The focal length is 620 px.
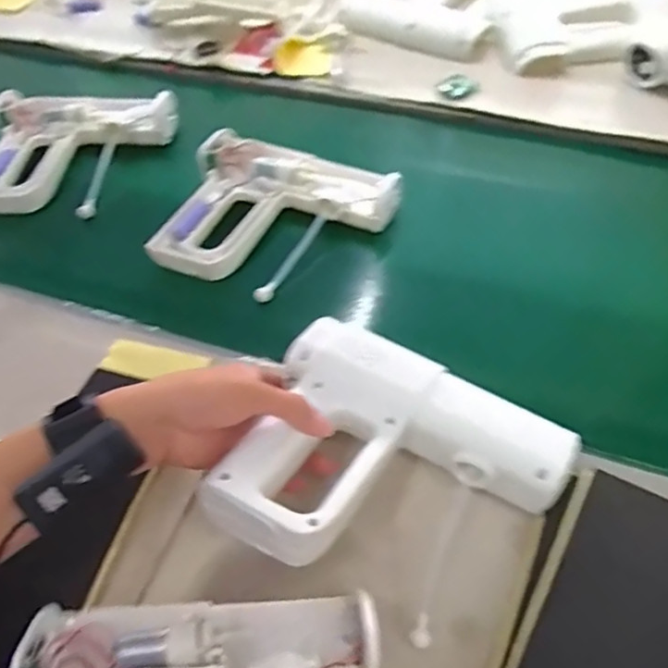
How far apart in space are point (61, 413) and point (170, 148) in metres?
0.49

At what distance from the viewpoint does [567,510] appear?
440mm

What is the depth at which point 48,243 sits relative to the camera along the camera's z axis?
713mm

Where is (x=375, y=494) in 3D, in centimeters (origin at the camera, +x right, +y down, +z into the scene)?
(3.1, 12.1, 46.1)

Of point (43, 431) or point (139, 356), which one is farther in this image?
point (139, 356)

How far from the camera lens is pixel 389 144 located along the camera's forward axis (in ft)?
2.49

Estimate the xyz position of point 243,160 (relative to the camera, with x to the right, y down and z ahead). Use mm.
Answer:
(-103, -197, 709)

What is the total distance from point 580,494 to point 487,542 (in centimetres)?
8.2

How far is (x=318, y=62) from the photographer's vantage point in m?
0.83

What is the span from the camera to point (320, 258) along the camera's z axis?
0.64 metres

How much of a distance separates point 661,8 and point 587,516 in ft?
2.29

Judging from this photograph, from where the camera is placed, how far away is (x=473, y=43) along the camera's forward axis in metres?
0.81

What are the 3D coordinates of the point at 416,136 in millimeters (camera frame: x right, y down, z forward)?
(99, -236, 756)

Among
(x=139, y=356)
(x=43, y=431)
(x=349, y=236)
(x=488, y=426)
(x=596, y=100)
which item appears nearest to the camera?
(x=43, y=431)

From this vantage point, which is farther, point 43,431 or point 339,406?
point 339,406

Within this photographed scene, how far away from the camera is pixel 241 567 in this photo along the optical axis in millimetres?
440

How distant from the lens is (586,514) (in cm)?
43.8

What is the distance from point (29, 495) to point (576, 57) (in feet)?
2.54

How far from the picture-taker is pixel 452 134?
749mm

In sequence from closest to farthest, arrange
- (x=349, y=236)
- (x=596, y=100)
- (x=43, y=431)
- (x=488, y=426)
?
(x=43, y=431)
(x=488, y=426)
(x=349, y=236)
(x=596, y=100)

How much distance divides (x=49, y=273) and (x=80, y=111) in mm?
211

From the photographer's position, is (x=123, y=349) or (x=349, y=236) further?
(x=349, y=236)

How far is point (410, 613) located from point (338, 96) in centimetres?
63.5
